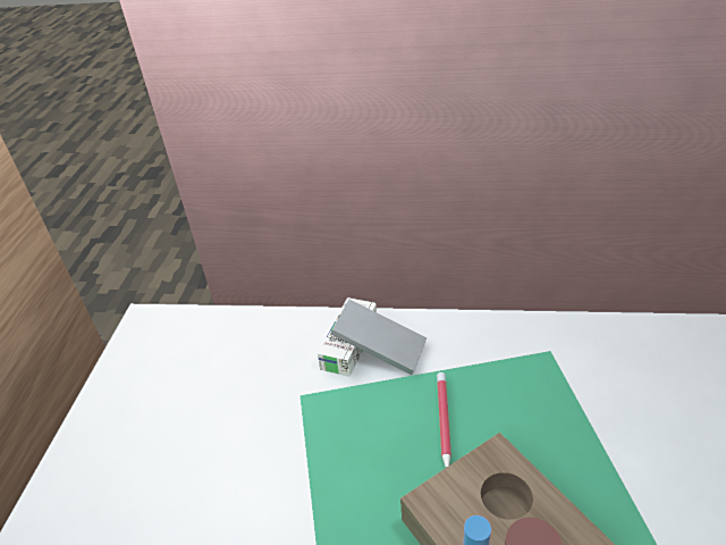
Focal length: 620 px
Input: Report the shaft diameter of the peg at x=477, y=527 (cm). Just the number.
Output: 2
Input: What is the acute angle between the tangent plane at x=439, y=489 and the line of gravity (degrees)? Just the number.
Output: 90
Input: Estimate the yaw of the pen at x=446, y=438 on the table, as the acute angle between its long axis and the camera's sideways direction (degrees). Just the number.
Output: 87
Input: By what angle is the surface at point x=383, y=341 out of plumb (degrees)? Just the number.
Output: 67
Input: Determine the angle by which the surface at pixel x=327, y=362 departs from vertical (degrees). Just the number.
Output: 0
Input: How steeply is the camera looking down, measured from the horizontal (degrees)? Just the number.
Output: 40
